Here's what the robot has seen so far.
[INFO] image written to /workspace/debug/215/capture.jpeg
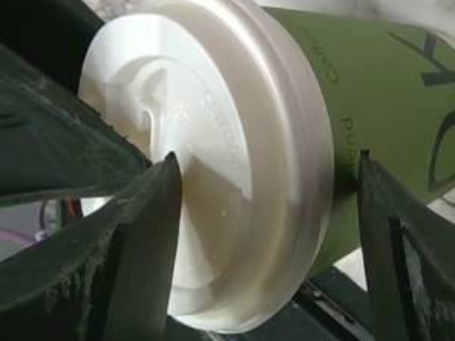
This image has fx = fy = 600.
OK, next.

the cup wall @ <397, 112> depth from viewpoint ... 6.4 inches.
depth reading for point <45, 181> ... 6.7 inches.
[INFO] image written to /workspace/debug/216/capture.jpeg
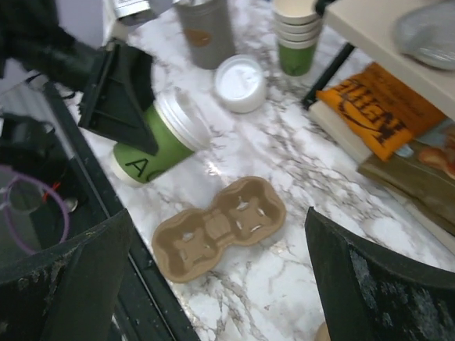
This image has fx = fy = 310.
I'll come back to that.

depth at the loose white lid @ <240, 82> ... 23.0 inches.
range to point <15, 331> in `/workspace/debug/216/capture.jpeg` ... 2.7 inches.
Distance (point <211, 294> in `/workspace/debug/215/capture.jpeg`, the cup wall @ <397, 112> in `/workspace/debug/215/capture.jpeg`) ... 2.7 inches.
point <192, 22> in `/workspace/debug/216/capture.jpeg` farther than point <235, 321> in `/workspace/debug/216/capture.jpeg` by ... 4.4 inches.
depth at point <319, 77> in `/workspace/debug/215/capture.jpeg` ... 5.7 inches.
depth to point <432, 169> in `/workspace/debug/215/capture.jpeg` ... 7.0 inches.
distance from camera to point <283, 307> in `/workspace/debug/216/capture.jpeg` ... 17.9 inches.
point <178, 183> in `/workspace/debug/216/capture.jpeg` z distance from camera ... 22.4 inches.
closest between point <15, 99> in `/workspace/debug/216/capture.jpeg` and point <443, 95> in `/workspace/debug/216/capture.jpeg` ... Point <443, 95> in `/workspace/debug/216/capture.jpeg`.
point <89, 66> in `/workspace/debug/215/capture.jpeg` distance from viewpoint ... 6.7 inches.
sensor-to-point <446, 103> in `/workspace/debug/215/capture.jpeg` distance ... 7.1 inches.
